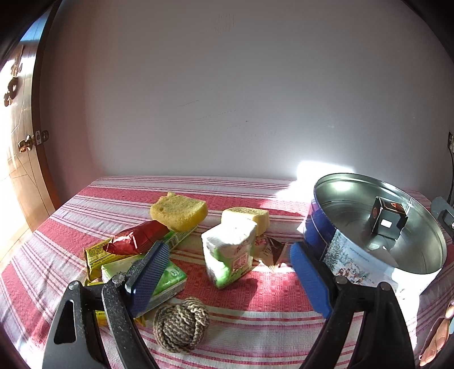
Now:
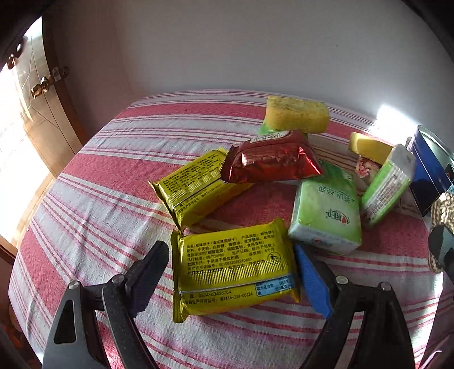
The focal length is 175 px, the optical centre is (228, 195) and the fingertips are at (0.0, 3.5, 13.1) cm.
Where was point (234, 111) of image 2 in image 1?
[154, 198]
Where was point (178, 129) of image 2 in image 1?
[112, 213]
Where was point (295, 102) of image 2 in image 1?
[175, 202]
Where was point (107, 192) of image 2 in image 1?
[63, 251]
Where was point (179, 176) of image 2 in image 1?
[97, 247]
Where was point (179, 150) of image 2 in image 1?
[108, 230]
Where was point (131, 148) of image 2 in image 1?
[82, 224]
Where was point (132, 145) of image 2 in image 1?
[83, 221]
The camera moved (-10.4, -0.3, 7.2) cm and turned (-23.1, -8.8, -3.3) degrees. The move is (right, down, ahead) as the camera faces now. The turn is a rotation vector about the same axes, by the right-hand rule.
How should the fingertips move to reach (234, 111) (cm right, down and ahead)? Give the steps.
In image 1: (154, 198)
Lens distortion: too large to triangulate
Depth ≈ 24.9 cm
Right of the camera ≈ 1.0 cm
Down from the camera ≈ -13.1 cm
From the fingertips = (right, down, depth) − fingertips = (1.0, -13.1, 24.9) − (0.0, 3.5, 13.1) = (1.0, -16.6, 11.8) cm
If I closed now, would that point be between the fingertips? no
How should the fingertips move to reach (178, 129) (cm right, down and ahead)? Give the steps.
In image 1: (112, 213)
Lens distortion: too large to triangulate
Depth ≈ 22.5 cm
Right of the camera ≈ -7.0 cm
Down from the camera ≈ -9.2 cm
From the fingertips = (right, down, depth) − fingertips = (-7.0, -9.2, 22.5) − (0.0, 3.5, 13.1) = (-7.0, -12.7, 9.4) cm
If I closed now, would that point be between the fingertips? no
